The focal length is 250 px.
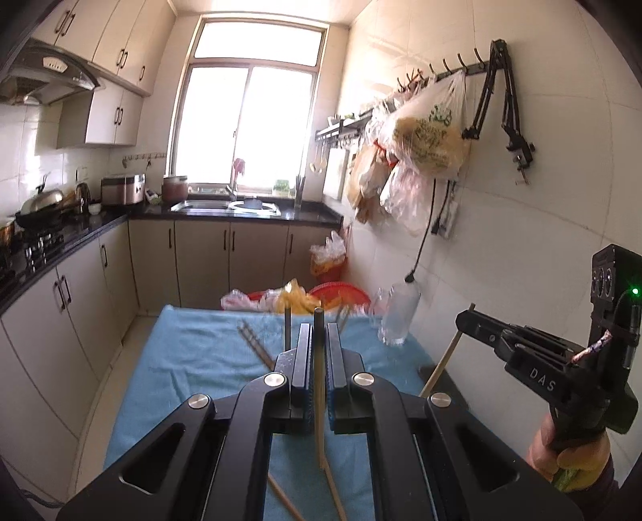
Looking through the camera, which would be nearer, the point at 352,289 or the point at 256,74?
the point at 352,289

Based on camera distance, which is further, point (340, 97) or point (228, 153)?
point (228, 153)

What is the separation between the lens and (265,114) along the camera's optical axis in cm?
174.2

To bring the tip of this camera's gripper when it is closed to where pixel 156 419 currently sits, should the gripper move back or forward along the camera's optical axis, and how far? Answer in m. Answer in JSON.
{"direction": "forward", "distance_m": 0.160}

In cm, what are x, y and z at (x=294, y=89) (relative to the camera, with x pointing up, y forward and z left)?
(151.6, 170.2, 21.3)

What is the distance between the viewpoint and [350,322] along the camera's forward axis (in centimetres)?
69.6

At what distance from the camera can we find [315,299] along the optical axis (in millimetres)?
1093

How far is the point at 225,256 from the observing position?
149.6 centimetres

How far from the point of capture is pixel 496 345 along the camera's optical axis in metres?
0.138

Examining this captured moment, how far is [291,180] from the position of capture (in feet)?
6.606

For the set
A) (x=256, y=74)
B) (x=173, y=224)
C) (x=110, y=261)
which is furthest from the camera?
(x=256, y=74)

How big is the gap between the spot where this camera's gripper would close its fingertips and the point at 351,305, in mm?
973

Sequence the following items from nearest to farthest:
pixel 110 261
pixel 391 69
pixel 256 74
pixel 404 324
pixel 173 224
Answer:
1. pixel 404 324
2. pixel 391 69
3. pixel 110 261
4. pixel 173 224
5. pixel 256 74

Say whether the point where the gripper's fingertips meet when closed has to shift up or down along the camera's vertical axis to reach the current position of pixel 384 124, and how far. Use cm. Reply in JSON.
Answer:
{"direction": "up", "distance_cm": 44.9}

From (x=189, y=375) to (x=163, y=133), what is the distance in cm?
196.4

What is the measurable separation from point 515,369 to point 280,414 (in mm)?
129

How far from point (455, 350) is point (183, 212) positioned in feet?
5.154

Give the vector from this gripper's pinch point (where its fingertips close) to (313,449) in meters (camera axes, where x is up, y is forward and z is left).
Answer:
(-0.262, 0.190, 0.010)

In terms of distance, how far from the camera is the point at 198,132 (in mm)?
1673

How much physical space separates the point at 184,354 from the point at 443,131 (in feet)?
2.740

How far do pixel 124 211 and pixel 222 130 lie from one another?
103.8 centimetres

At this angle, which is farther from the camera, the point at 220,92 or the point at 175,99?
the point at 220,92

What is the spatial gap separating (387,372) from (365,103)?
106.8 cm

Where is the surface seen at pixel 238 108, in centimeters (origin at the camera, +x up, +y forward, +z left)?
(132.3, 167.3, 67.0)

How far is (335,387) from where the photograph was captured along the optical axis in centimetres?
7.5

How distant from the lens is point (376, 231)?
1.151 m

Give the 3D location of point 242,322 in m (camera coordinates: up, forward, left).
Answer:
(-0.143, 0.603, 0.197)
